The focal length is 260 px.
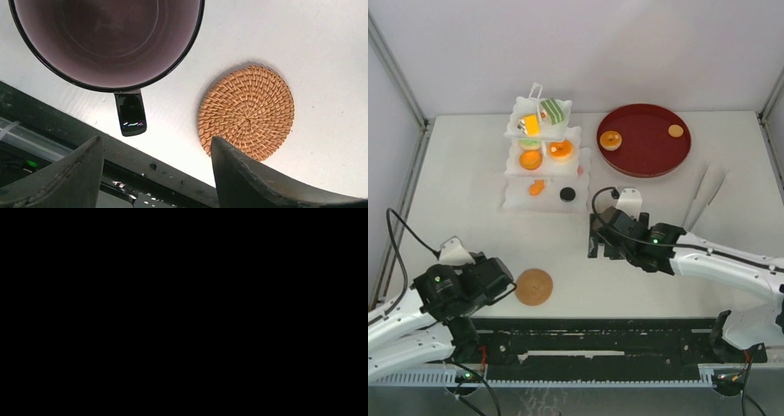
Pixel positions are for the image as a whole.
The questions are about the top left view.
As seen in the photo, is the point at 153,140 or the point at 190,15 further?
the point at 153,140

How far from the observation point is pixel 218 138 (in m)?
0.144

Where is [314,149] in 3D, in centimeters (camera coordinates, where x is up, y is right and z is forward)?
(-4.8, 13.7, 29.2)

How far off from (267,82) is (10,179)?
0.228m

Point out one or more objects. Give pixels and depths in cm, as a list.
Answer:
- mauve mug (106, 25): 20.2 cm
- round brown coaster (246, 113): 25.4 cm

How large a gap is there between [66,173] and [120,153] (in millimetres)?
152

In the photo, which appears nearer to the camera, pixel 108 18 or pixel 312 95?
pixel 108 18

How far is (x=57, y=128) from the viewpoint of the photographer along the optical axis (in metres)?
0.220

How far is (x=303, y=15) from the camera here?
0.824ft

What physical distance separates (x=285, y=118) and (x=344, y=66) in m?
0.079

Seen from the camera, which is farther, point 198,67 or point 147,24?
point 198,67

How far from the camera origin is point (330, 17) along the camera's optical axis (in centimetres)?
25.9

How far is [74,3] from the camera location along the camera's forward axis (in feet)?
0.631

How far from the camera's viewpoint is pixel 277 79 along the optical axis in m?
0.255

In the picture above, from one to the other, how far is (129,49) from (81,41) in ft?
0.122

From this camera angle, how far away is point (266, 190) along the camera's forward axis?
0.078 metres

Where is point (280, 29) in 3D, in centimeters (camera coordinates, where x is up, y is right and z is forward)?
(6.7, 8.7, 24.9)

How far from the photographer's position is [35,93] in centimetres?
20.3
